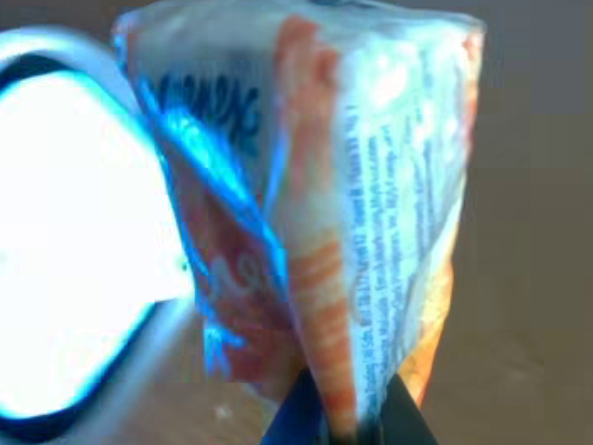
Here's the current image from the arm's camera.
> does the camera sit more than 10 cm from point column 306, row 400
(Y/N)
N.
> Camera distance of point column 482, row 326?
25.1 cm.
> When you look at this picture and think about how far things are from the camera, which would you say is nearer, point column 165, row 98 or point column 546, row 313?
Point column 165, row 98.
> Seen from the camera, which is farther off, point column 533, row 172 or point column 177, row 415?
Point column 177, row 415.
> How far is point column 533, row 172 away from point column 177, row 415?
17.5 cm.
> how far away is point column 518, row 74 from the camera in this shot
18.5 cm.
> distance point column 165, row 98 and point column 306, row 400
4.7 cm.
